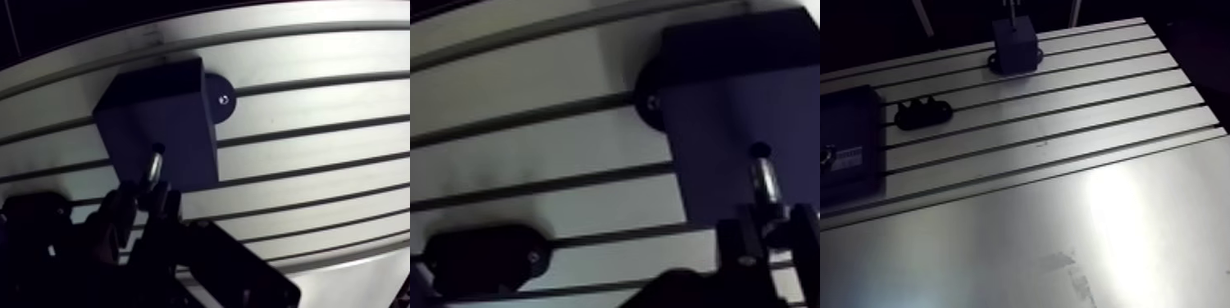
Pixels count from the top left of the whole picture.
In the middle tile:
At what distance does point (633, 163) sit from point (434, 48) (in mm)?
137

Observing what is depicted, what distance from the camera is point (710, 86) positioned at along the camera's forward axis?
19.6cm

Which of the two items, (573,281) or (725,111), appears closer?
(725,111)

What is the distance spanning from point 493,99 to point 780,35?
165 mm

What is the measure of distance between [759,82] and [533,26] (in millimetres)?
135

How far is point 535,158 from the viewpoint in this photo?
314 millimetres

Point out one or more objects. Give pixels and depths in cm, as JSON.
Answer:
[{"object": "dark square block", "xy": [715, 71], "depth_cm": 20.3}]

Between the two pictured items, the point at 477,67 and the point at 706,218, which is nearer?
the point at 706,218

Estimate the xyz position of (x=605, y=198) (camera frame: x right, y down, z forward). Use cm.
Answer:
(-0.6, 2.8, 32.7)

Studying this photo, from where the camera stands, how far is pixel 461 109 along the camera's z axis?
299 mm

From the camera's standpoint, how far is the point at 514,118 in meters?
0.307

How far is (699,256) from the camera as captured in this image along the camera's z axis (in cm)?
34.8

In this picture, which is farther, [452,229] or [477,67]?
[452,229]

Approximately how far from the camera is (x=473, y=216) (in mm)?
350

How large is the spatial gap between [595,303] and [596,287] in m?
0.015

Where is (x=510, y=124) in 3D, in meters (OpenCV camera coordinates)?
(-0.063, -0.018, 0.306)

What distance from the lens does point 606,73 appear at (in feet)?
0.907

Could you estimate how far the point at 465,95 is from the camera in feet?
0.960
